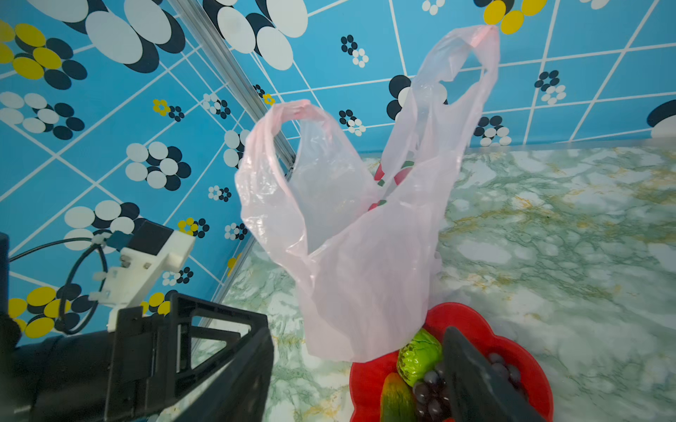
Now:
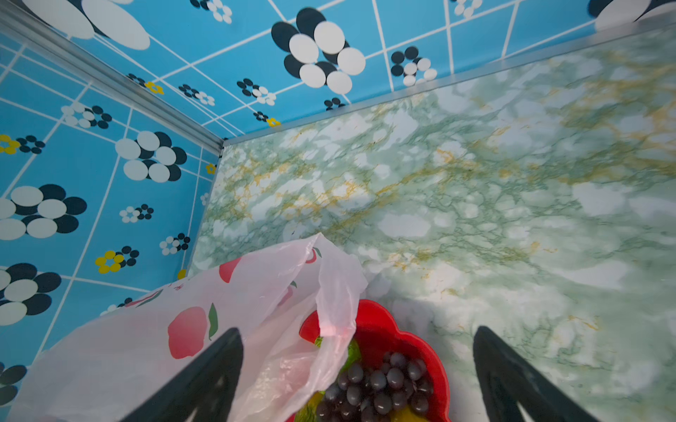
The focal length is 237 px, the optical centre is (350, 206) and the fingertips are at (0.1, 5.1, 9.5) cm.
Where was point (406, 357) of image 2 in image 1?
[505, 360]
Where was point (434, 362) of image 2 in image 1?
[533, 370]
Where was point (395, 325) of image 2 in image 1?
[489, 329]
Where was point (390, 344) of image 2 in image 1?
[484, 345]
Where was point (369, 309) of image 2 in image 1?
[459, 311]
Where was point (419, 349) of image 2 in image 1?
[518, 356]
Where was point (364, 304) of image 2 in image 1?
[452, 305]
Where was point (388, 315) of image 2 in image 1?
[481, 319]
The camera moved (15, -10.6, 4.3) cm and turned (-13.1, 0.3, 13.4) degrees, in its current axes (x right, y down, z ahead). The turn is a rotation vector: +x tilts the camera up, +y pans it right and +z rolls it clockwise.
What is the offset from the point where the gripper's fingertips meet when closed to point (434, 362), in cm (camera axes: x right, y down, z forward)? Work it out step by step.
Same point in image 1: (533, 370)
Lens distortion: small
Without the rotation = (533, 370) rotated by (13.1, -0.3, -13.4) degrees = (537, 260)
Parallax in x = 537 − 434 = 103 px
Pixels from centre = 537 − 350 = 187 px
Depth = (focal length × move right − pixels from centre × move ahead) ÷ parallax = (237 × 15 − 187 × 4.3) ÷ 103 = (3555 − 804.1) ÷ 103 = 2750.9 ÷ 103 = 26.7 cm
Right of the camera ≈ 9.4 cm
Down from the camera ≈ 16.5 cm
From the fingertips = (right, down, depth) − fingertips = (9.4, 16.5, 26.7) − (0.1, 5.1, 9.5) = (9.3, 11.4, 17.2) cm
Between the fingers? no
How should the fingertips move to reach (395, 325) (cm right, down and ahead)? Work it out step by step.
Same point in image 1: (489, 329)
Lens distortion: small
Without the rotation = (489, 329) rotated by (13.1, -0.3, -13.4) degrees = (495, 235)
Parallax in x = 495 − 395 = 100 px
Pixels from centre = 495 − 350 = 145 px
Depth = (focal length × move right − pixels from centre × move ahead) ÷ parallax = (237 × 15 − 145 × 4.3) ÷ 100 = (3555 − 623.5) ÷ 100 = 2931.5 ÷ 100 = 29.3 cm
Right of the camera ≈ 5.5 cm
Down from the camera ≈ 13.9 cm
From the fingertips = (right, down, depth) − fingertips = (5.5, 13.9, 29.3) − (0.1, 5.1, 9.5) = (5.4, 8.8, 19.8) cm
Between the fingers? no
